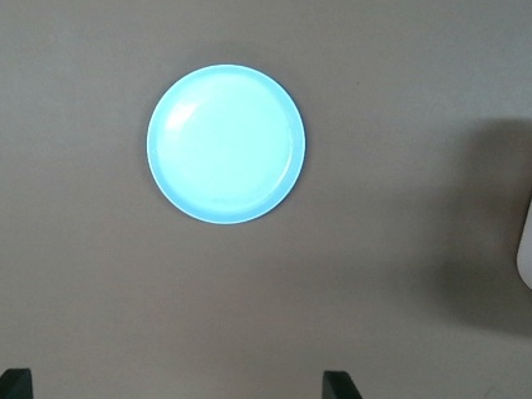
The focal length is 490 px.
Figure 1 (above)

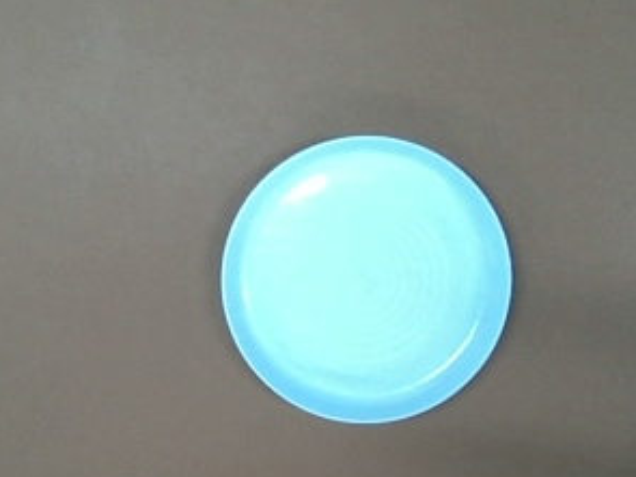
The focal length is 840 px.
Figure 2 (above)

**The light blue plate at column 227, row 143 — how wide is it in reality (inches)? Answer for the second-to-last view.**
~7.4 inches

